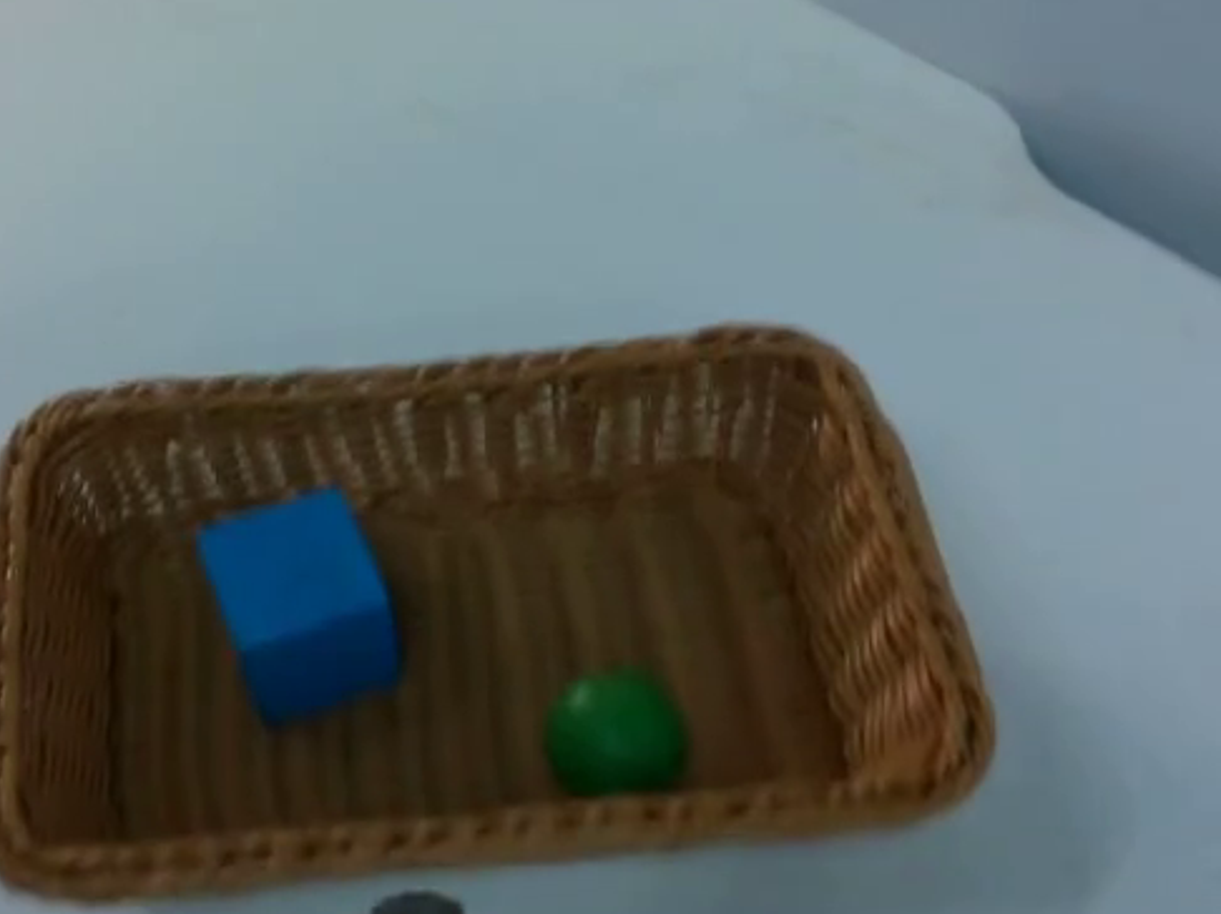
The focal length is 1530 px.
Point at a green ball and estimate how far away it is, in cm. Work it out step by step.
Pixel: (616, 734)
Edges: (546, 731), (687, 731)
Span in the image = 687 - 546 = 141 px
Physical span ≈ 4.3 cm
Distance = focal length * physical span / span in the image = 1530 * 4.3 / 141 = 46.7 cm
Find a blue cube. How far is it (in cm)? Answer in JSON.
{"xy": [300, 598], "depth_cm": 47.5}
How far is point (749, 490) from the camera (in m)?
0.552
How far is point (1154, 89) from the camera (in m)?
0.625
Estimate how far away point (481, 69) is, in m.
0.707
